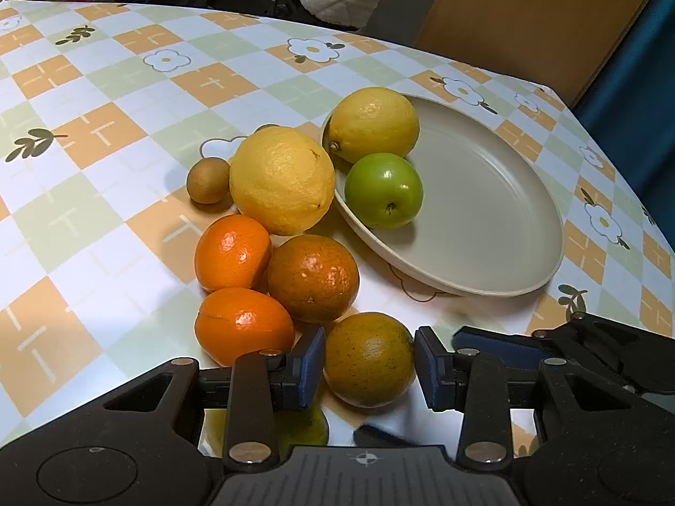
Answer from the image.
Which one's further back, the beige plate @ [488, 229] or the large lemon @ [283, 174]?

Probably the beige plate.

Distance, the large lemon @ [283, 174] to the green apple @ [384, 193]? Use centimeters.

roughly 6 cm

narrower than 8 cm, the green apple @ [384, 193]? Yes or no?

yes

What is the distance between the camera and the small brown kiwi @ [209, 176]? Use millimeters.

The camera is 207 mm from the small brown kiwi @ [209, 176].

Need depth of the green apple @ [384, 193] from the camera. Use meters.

Approximately 0.22 m.

